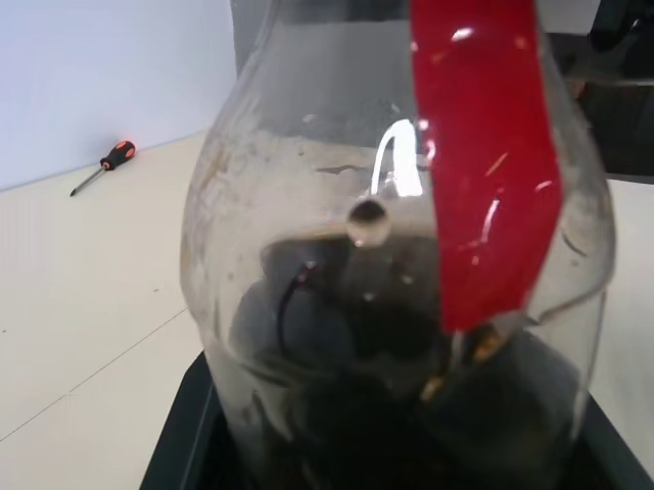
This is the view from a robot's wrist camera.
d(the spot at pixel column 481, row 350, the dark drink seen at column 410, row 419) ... 2.2 centimetres
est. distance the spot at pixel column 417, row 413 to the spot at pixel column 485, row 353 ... 2.1 centimetres
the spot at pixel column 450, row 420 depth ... 6.5 centimetres
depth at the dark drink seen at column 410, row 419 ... 6.3 centimetres
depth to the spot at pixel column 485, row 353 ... 7.6 centimetres
